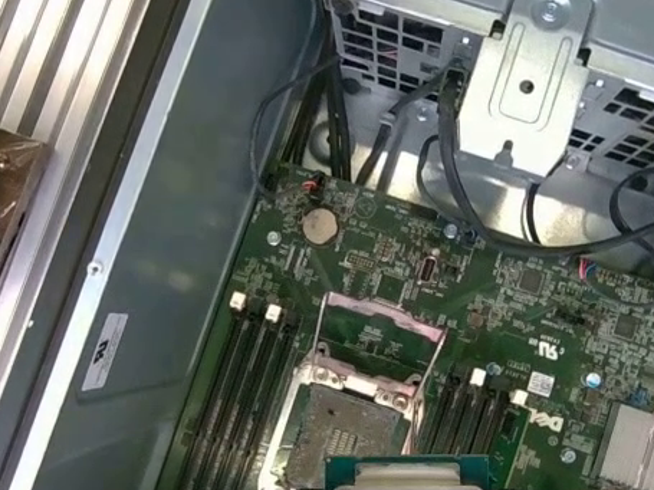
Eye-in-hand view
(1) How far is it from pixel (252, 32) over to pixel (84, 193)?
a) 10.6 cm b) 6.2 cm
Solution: a)
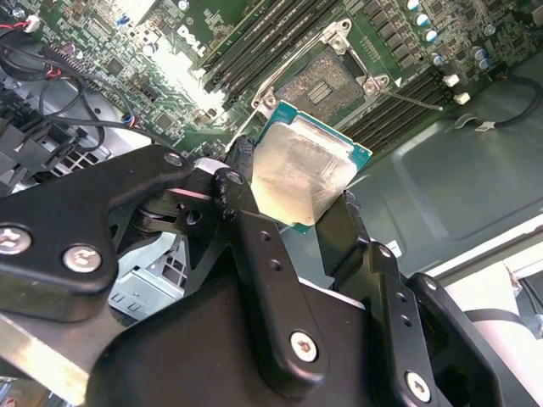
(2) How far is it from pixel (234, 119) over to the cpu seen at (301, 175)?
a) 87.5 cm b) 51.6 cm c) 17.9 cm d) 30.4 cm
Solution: c)
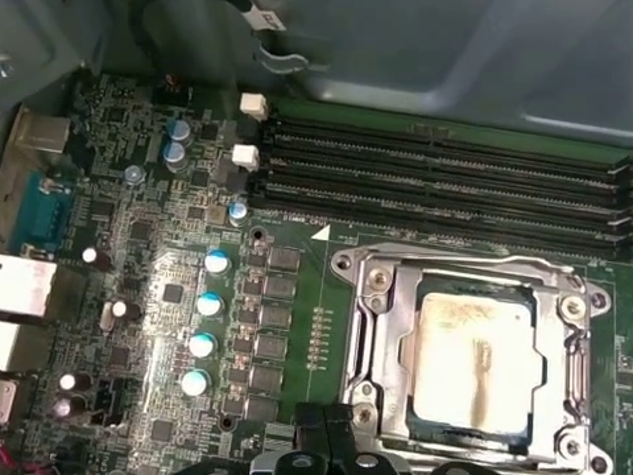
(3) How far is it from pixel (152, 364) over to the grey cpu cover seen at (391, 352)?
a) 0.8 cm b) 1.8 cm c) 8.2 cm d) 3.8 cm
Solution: c)
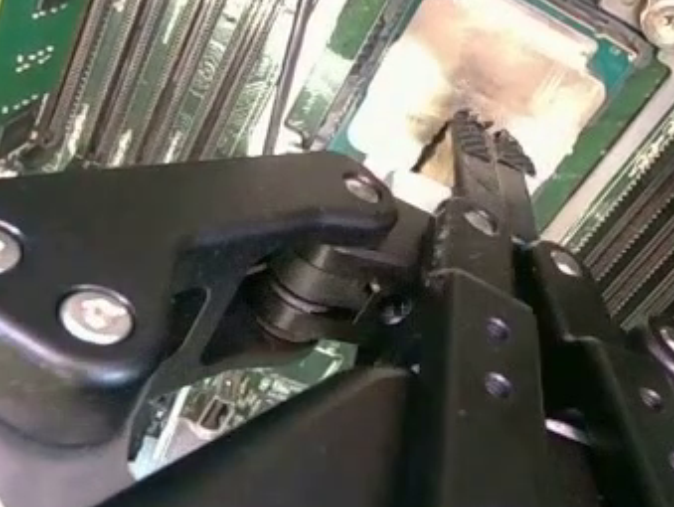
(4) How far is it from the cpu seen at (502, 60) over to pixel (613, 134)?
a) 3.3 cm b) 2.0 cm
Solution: a)
